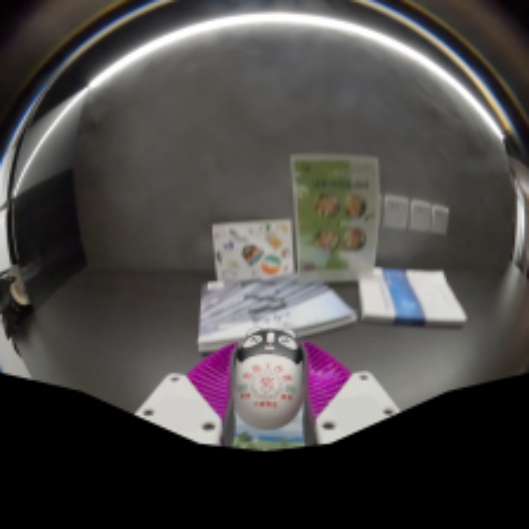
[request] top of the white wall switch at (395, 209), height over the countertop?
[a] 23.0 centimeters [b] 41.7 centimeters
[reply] a
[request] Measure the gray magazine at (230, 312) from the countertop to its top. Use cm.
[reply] 2.3 centimeters
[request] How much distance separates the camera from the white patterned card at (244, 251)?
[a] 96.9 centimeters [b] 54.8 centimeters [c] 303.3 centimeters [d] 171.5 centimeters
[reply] b
